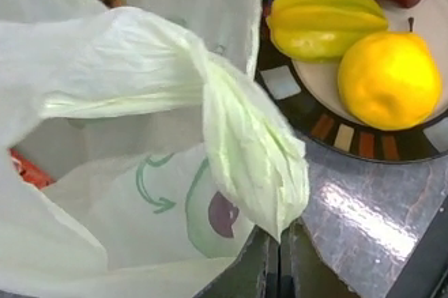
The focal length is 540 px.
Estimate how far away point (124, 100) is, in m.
0.156
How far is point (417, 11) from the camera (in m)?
0.455
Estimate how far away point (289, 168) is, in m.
0.129
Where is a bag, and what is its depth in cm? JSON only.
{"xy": [93, 78], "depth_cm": 15.2}
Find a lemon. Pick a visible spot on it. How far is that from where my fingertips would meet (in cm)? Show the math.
Where the fingertips would meet: pixel (280, 227), depth ≈ 14.9 cm
Lemon: pixel (390, 83), depth ≈ 37.7 cm
Ahead = object depth − fingertip depth = 37.7 − 14.9 = 22.8 cm
Right of the fingertips ≈ 7.5 cm
Down from the fingertips ≈ -7.3 cm
Distance = √(ahead² + right² + down²) = √(22.8² + 7.5² + (-7.3)²) = 25.1 cm
